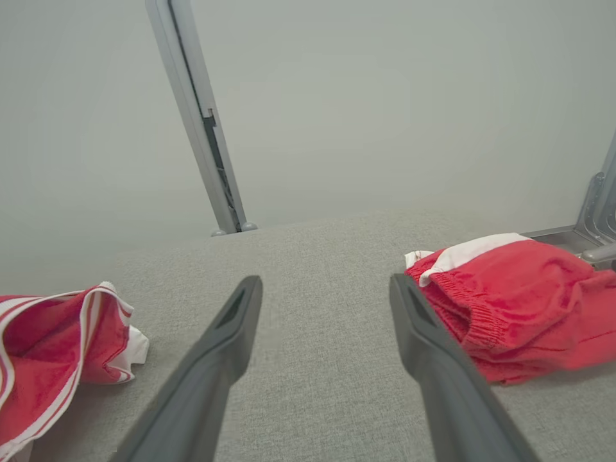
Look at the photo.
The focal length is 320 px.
[request] What depth does the camera see the point at (x=516, y=259) at, in millimeters? Return JSON.
[reply] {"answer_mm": 250}
[request] What is the distance between the camera and the point at (x=374, y=271), in millimeters? Return JSON.
[reply] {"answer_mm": 337}
[request] How far is it from the point at (x=62, y=306) over to the point at (x=394, y=446), in millimeters? Return JSON.
[reply] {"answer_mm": 244}
